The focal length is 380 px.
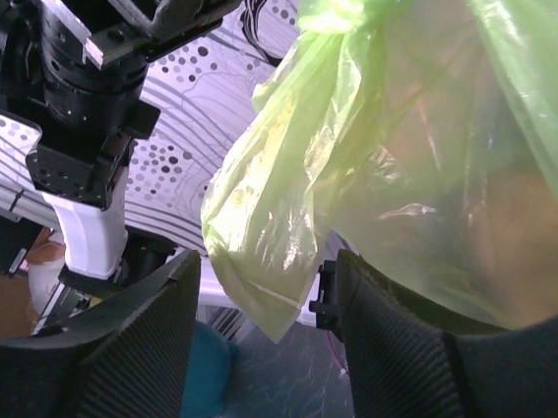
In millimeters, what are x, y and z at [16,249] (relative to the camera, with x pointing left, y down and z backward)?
(558, 86, -786)

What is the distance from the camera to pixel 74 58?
203mm

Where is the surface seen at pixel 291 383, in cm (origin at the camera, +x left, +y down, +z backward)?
(-2.0, 27.6, -60.6)

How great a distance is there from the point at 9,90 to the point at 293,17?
0.501m

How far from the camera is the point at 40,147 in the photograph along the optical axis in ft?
0.837

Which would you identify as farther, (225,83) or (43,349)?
(225,83)

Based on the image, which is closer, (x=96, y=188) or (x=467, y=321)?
(x=467, y=321)

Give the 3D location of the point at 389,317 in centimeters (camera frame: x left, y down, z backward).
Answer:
(-2.4, 2.4, -8.4)

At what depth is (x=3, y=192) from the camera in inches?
24.93

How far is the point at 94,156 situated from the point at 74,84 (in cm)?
6.8

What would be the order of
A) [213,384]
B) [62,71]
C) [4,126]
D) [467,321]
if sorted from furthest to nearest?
[213,384]
[4,126]
[62,71]
[467,321]

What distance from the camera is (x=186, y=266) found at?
123mm

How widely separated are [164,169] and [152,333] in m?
0.642

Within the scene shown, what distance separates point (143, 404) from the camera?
8.2 centimetres

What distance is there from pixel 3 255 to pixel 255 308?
84.6 cm

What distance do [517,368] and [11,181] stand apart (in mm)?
774

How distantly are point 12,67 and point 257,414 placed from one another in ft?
2.012

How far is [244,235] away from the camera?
0.138m

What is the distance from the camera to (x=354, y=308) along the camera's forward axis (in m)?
0.113

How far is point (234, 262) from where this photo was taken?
0.140 metres

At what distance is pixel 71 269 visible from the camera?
0.409 meters

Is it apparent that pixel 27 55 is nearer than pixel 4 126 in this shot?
Yes

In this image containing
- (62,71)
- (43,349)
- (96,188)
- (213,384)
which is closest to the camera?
(43,349)
